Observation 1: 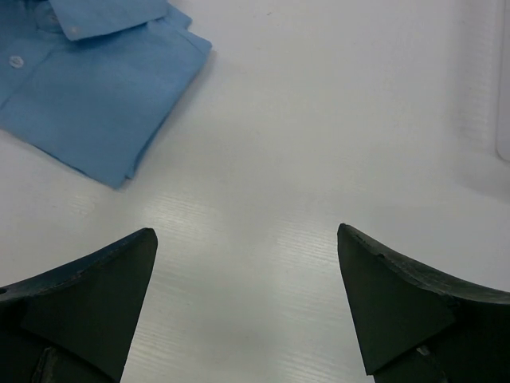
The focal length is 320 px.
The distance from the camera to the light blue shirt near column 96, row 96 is 345 millimeters.
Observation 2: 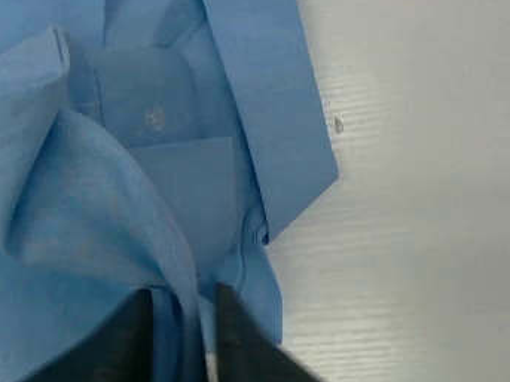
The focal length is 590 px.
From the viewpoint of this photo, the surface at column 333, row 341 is 295 millimeters away.
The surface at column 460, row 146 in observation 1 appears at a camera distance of 355 millimeters.
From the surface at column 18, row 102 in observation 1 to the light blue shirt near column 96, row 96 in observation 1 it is 86 millimeters.
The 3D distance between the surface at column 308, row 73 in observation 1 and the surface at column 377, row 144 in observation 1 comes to 116 millimeters.
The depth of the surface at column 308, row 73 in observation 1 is 368 millimeters.
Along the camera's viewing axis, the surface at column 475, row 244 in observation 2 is 299 millimeters out.
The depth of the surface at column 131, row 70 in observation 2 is 270 millimeters.
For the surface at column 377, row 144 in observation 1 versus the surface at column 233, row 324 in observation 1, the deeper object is the surface at column 377, row 144 in observation 1.
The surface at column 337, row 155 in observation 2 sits 294 millimeters from the camera.
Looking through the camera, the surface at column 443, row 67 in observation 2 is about 297 millimeters away.
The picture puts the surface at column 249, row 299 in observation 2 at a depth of 281 millimeters.
